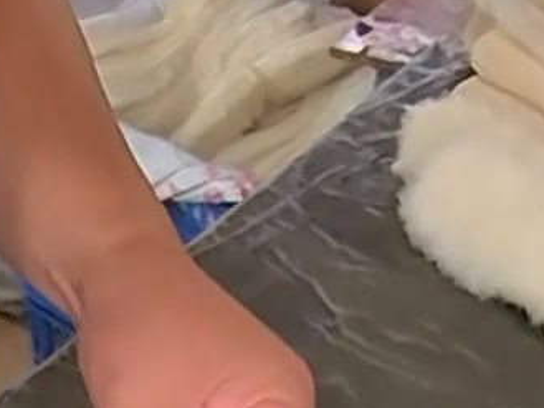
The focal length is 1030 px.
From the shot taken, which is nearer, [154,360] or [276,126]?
[154,360]

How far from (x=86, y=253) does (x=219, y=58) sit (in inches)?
31.65

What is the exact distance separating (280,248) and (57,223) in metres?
0.226

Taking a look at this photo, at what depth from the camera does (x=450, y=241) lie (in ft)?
1.918

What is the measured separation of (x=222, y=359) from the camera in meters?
0.351

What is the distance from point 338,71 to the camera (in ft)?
3.716

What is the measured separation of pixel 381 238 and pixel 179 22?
0.652 meters

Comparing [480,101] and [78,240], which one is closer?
[78,240]

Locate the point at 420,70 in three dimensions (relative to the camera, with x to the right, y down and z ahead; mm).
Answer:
(112, -100, 772)

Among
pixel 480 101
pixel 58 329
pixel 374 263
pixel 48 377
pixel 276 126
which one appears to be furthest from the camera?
pixel 58 329

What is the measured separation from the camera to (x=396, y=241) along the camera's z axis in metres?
0.601

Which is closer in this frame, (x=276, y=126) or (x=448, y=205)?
(x=448, y=205)

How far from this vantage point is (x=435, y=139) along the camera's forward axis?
25.20 inches

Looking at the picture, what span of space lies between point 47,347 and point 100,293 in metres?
1.043

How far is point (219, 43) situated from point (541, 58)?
1.832 ft

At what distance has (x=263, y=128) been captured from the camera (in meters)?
1.183

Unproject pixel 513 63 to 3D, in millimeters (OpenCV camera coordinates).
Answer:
(159, -92, 676)

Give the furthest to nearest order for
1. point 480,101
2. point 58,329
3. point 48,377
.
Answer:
point 58,329, point 480,101, point 48,377

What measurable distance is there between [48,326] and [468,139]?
850 millimetres

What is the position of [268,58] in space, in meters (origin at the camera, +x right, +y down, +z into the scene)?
(-0.003, -0.156, 1.125)

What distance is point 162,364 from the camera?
352mm

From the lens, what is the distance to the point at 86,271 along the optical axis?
375mm

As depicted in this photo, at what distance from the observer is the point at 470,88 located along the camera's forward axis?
68.9 cm
